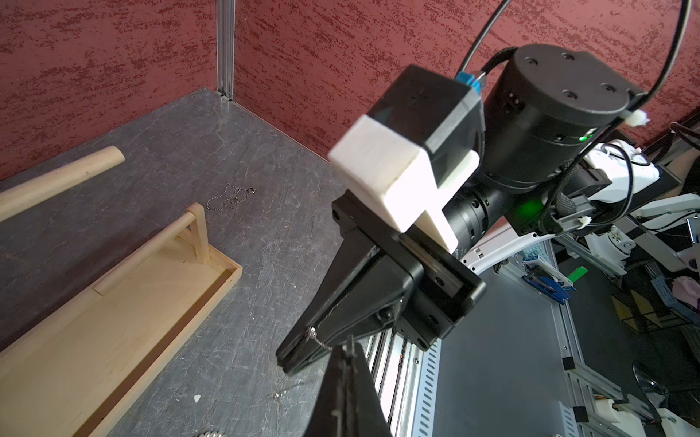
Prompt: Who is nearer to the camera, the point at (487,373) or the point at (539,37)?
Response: the point at (539,37)

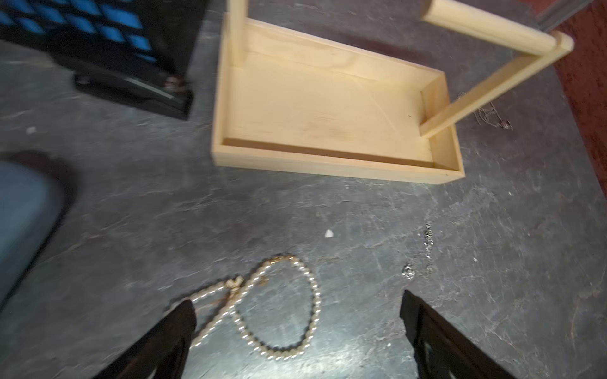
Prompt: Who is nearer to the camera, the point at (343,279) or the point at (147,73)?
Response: the point at (147,73)

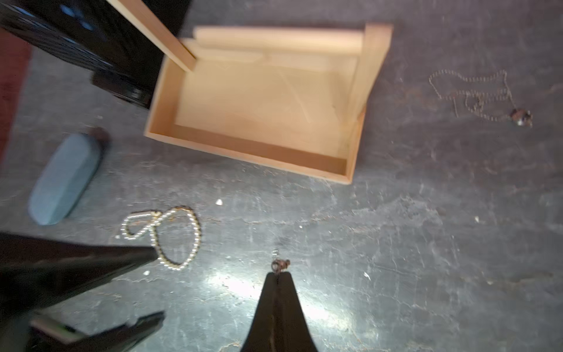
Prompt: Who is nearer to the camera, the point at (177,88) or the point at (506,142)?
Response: the point at (506,142)

